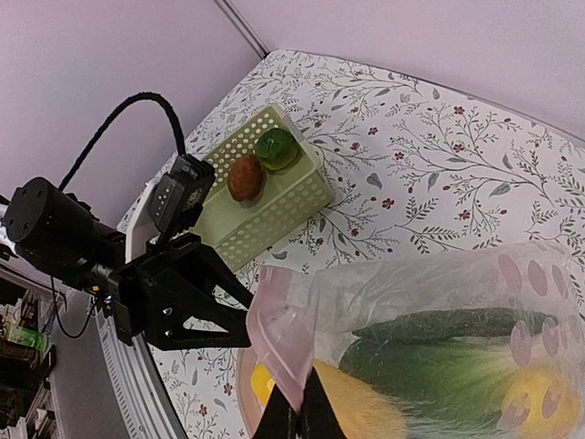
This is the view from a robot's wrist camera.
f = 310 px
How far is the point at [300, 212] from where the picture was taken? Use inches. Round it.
approximately 18 in
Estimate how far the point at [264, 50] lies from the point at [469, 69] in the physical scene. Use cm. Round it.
approximately 65 cm
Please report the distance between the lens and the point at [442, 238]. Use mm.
approximately 352 mm
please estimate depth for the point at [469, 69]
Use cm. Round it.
approximately 40 cm
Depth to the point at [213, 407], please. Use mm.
approximately 397 mm
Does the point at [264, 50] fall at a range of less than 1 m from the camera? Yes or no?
yes
